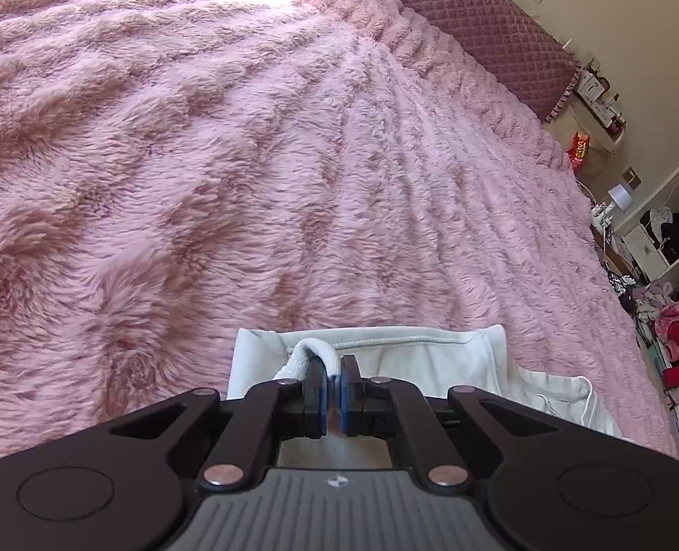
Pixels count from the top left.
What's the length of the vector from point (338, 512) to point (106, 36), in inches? Roughly 16 in in a straight line.
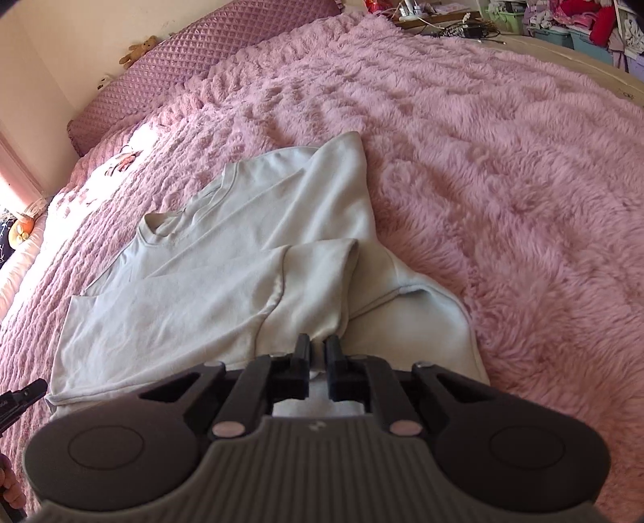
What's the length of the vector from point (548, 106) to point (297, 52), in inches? Roughly 50 in in a straight line.
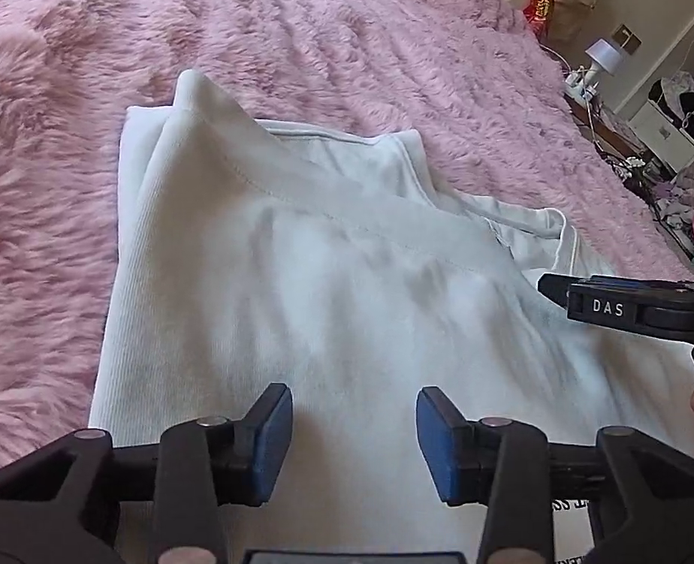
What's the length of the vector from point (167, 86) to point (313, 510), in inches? Roughly 9 in in a straight line.
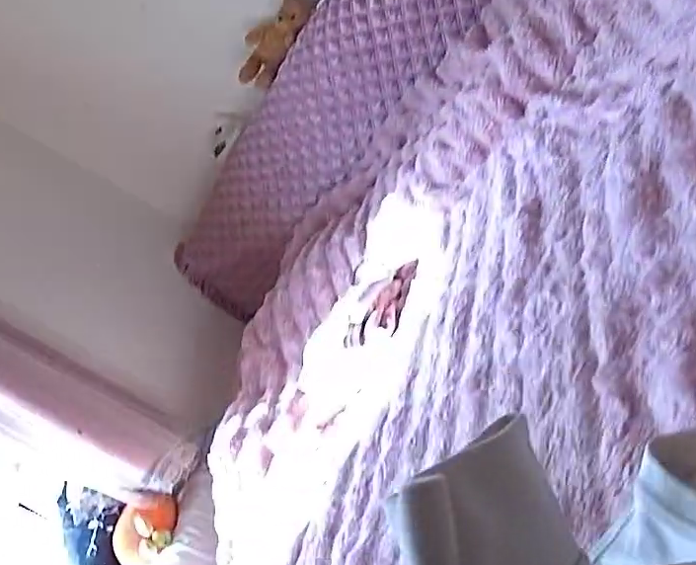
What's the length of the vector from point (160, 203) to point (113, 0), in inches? Roughly 30 in in a straight line.
